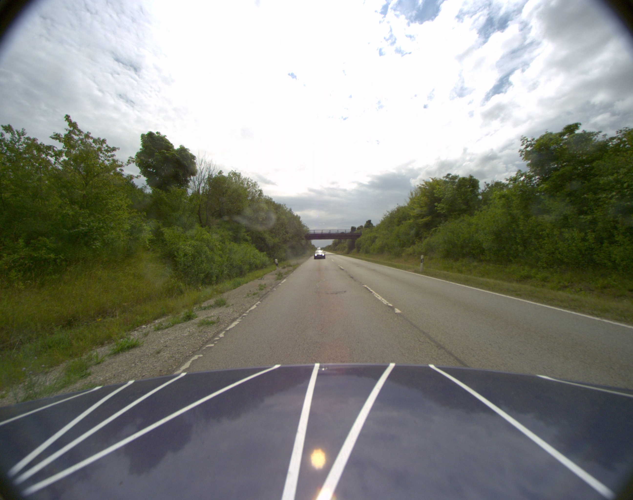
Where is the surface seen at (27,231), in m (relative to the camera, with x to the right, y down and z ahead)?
(-8.93, -0.65, 6.84)

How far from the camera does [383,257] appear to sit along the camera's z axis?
32604mm

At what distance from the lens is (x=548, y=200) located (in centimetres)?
1054

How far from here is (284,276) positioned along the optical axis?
1369 centimetres

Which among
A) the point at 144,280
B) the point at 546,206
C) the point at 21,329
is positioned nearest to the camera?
the point at 21,329

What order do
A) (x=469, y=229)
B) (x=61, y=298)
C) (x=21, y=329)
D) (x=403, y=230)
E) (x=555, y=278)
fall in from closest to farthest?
1. (x=21, y=329)
2. (x=61, y=298)
3. (x=555, y=278)
4. (x=469, y=229)
5. (x=403, y=230)

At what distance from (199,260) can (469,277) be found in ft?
46.4

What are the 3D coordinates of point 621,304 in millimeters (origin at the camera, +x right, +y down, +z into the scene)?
(8910, 1536, 6529)

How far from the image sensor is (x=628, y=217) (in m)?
7.74

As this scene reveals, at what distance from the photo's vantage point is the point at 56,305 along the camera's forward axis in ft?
17.5

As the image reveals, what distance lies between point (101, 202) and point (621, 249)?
1814 centimetres

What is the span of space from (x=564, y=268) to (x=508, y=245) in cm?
292

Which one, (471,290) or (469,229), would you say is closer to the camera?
(471,290)

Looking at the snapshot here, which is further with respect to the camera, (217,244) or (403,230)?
(403,230)

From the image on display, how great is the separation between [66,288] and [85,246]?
2457mm

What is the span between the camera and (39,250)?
5645mm

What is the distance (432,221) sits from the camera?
25.6 meters

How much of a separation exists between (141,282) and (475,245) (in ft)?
58.1

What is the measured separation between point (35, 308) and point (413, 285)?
38.2 feet

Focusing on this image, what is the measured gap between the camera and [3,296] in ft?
15.9

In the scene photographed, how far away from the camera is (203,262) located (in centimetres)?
1044

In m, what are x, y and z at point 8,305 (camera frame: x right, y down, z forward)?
(-6.44, 1.10, 4.63)

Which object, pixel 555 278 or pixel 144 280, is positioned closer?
pixel 144 280
